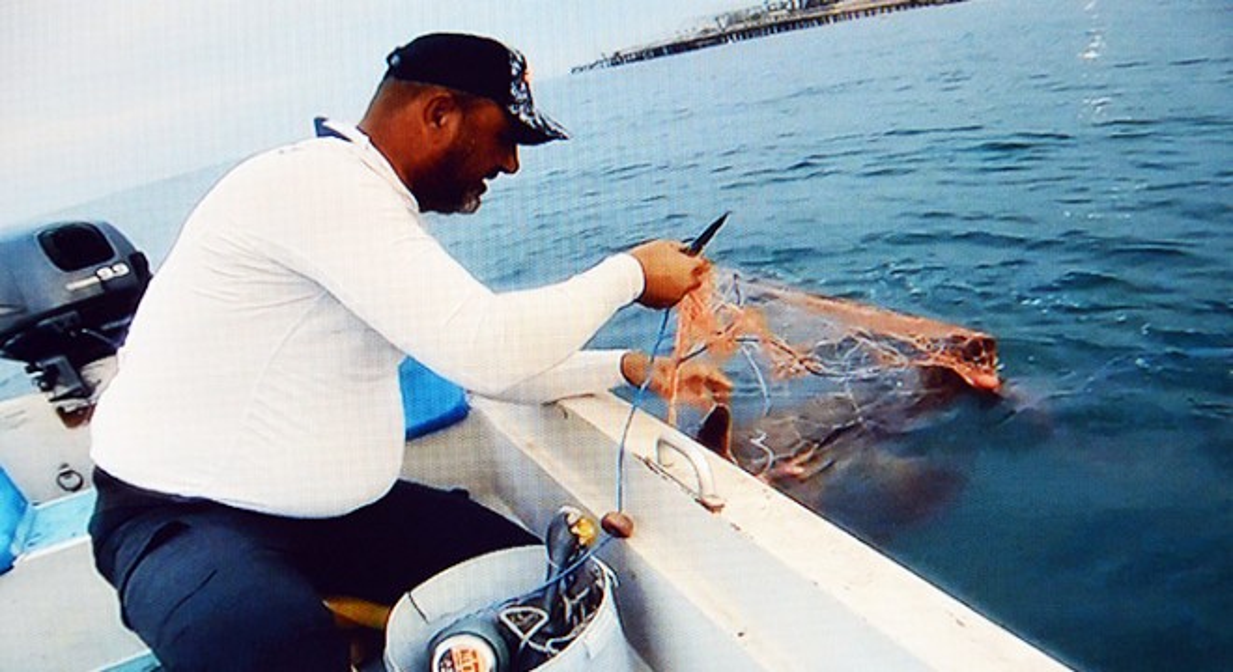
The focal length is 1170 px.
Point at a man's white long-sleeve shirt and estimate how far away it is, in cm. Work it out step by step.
Position in the image: (324, 338)
Edges: (103, 394), (637, 264)
Span in pixels = sqrt((637 - 103)^2 + (394 - 264)^2) = 550 px
True span: about 68.3 cm
Depth = focal length * true span / span in pixels = 1170 * 68.3 / 550 = 145.3 cm
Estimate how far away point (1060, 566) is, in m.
1.79
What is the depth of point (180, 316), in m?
1.46
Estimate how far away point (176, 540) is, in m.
1.48
